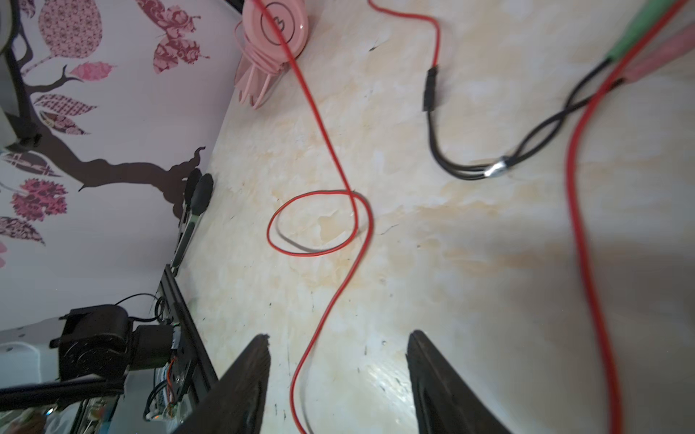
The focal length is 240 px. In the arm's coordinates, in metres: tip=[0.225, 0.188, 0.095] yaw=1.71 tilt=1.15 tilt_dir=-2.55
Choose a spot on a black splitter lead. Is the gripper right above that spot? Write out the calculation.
Black splitter lead: pixel (452, 168)
Where the gripper would land: (431, 343)
Gap right in the picture: about 0.038 m
Gap up in the picture: about 0.100 m
Picture right, in the arm's axes = (cos(yaw), sin(yaw)) = (cos(1.71), sin(1.71)) = (-0.139, 0.990)
Picture up, in the arm's axes = (-sin(yaw), cos(yaw)) = (-0.990, -0.139)
Move = gap right * picture right + gap up * picture up = 0.038 * (-0.139, 0.990) + 0.100 * (-0.990, -0.139) = (-0.104, 0.024) m
Goal = tip + move = (0.225, 0.188) + (-0.104, 0.024) = (0.121, 0.212) m
Distance to move = sqrt((-0.104)^2 + 0.024^2) = 0.107 m
Lined up (within 0.02 m)? 0.107 >= 0.02, so no
